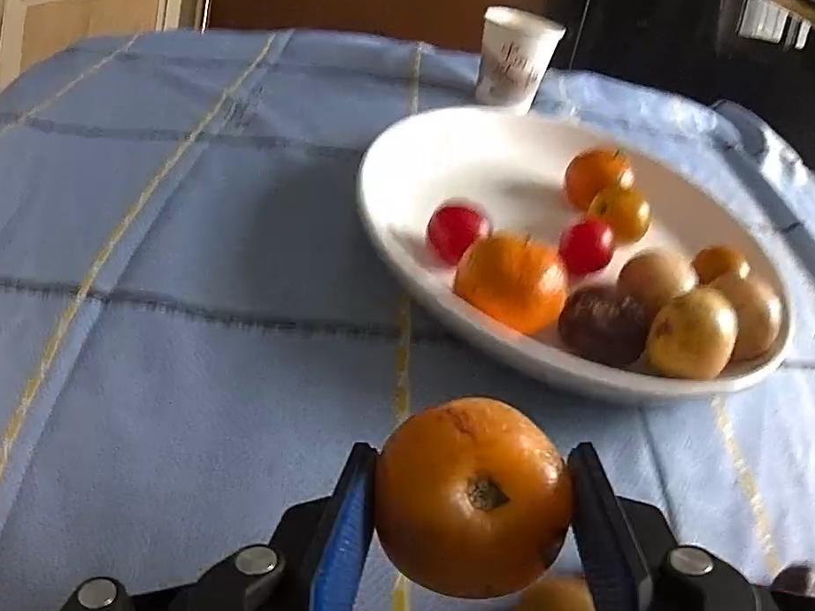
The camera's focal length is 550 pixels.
**What's the distance to the paper cup from the camera position?
Options: 8.1 inches | 16.7 inches | 3.9 inches | 1.9 inches**
16.7 inches

**How far apart are the large orange at [472, 482] and the paper cup at [516, 47] in real space, point to point?
Options: 16.5 inches | 26.6 inches**
16.5 inches

**Check whether the large orange at [472, 482] measures more than 2.2 inches from side to side.
Options: Yes | No**
No

